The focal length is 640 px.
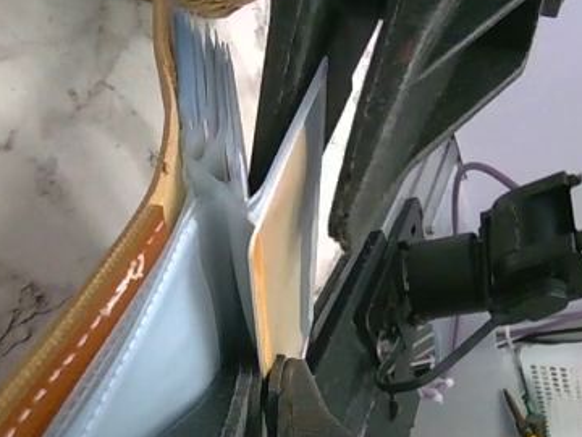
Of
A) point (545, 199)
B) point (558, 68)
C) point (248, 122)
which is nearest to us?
point (248, 122)

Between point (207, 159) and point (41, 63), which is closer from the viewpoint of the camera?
point (207, 159)

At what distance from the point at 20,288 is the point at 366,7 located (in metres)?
0.13

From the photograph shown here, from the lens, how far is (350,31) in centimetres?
15.7

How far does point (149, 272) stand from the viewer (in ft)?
0.31

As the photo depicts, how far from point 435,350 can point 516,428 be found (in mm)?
359

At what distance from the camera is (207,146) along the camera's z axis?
0.12 meters

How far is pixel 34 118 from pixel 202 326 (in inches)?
5.45

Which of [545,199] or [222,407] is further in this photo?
[545,199]

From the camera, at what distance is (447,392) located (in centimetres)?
56.0

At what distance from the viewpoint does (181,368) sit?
0.10 m

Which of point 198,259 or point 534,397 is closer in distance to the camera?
point 198,259

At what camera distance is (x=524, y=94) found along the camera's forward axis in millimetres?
708

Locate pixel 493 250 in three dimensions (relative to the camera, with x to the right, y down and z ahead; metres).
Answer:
(0.143, 0.023, 0.446)

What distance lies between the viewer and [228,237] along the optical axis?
0.363ft

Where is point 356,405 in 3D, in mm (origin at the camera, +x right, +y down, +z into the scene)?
(41, 118, 391)

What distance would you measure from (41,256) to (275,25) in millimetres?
116

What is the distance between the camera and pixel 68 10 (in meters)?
0.24

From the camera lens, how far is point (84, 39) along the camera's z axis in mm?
247

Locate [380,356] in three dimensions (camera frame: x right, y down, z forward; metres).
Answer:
(0.061, 0.095, 0.426)

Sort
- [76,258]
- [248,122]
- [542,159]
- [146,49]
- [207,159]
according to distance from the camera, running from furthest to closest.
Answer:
[542,159] → [248,122] → [146,49] → [76,258] → [207,159]

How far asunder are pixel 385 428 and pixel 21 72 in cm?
32.0

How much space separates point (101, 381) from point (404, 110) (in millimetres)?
88
